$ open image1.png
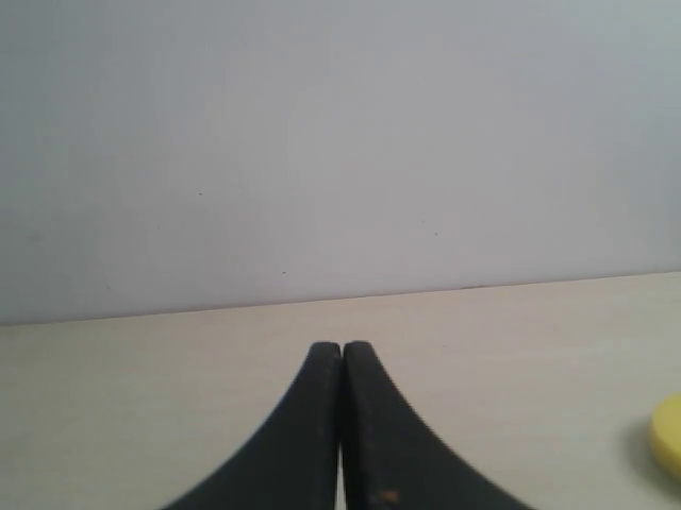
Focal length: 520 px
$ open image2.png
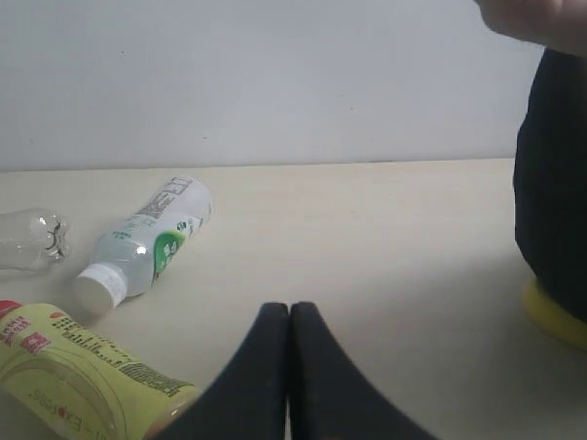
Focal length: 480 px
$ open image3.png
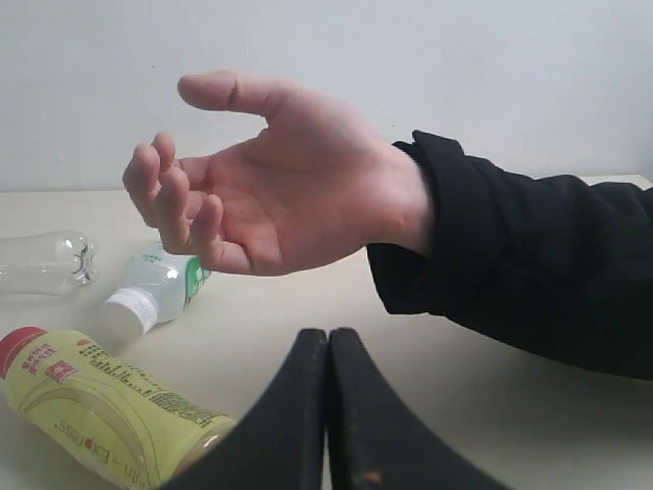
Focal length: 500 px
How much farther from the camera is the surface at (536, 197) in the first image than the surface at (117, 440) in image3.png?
39.5 cm
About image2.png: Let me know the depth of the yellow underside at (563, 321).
39.0 cm
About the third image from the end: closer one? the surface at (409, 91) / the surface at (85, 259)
the surface at (409, 91)
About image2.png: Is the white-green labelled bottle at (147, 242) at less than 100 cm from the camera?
yep
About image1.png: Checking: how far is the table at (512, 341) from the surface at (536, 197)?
19.8 cm
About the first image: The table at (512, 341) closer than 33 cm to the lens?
nope
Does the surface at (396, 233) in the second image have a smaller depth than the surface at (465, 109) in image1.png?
yep
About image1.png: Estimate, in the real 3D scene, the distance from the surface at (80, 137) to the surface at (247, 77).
22.9 cm
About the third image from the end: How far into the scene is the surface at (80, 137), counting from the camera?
66.7 cm
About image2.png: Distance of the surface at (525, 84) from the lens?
64.9 cm
